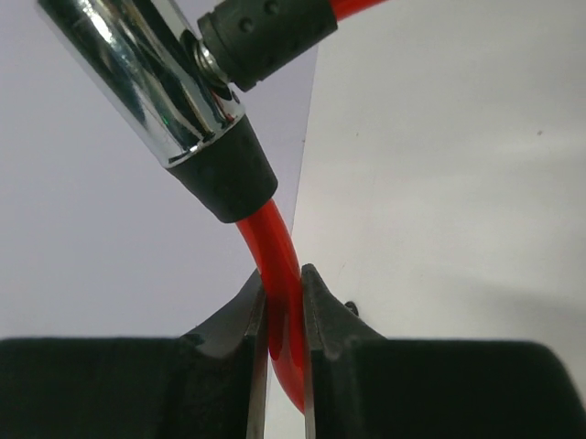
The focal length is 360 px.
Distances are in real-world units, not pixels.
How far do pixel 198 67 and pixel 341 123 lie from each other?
44.6cm

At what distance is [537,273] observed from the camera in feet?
0.783

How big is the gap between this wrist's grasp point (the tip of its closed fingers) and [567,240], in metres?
0.193

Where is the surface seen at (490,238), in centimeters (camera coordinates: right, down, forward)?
(15.1, 1.1, 27.4)

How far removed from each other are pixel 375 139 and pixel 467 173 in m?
0.145

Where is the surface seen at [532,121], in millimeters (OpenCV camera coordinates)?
(170, -74, 253)

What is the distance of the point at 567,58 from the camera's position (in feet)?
0.777

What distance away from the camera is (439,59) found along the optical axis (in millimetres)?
344

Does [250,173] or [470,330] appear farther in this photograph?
[470,330]

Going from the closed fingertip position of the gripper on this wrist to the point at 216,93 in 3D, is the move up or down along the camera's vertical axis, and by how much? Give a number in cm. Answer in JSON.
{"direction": "up", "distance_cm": 4.8}

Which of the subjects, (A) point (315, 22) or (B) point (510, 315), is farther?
(B) point (510, 315)

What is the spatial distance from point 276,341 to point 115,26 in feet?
0.319

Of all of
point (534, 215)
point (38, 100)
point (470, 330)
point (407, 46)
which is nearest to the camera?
point (534, 215)

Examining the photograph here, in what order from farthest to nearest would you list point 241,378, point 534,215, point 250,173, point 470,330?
point 470,330 > point 534,215 > point 250,173 > point 241,378

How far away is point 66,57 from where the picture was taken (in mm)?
460

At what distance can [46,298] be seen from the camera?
1.569ft

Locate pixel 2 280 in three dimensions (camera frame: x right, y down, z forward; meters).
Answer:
(-0.382, 0.073, 0.456)

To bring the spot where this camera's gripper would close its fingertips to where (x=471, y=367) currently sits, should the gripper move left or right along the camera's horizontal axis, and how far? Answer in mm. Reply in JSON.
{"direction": "right", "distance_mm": 20}

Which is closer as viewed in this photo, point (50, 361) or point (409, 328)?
point (50, 361)

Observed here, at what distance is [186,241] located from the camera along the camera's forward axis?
21.57 inches

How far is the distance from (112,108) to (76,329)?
0.315 m

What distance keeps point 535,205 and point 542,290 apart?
5.8cm

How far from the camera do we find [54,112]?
0.461 meters

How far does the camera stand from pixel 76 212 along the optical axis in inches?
19.00

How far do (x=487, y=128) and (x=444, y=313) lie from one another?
0.519ft

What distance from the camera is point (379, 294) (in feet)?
1.269

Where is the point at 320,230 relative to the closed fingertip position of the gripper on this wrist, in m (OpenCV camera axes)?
(0.039, -0.009, 0.374)
